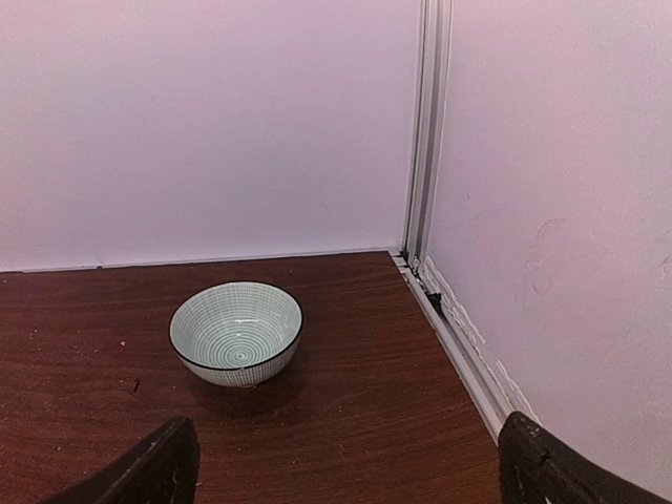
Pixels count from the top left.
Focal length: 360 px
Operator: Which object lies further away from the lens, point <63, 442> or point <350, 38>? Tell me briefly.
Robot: Between point <63, 442> and point <350, 38>, the one lying at greater depth is point <350, 38>.
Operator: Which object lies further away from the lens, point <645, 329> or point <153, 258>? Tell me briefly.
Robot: Between point <645, 329> and point <153, 258>, the one lying at greater depth is point <153, 258>.
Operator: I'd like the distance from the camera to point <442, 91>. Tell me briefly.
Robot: The camera sees point <442, 91> at a depth of 42.0 cm.
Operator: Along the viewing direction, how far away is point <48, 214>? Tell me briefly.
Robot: Point <48, 214> sits 41.2 cm from the camera.
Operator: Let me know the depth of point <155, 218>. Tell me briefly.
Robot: Point <155, 218> lies at roughly 45.2 cm from the camera.
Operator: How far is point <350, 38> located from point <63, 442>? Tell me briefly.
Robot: The actual distance between point <350, 38> and point <63, 442> is close to 52.9 cm.
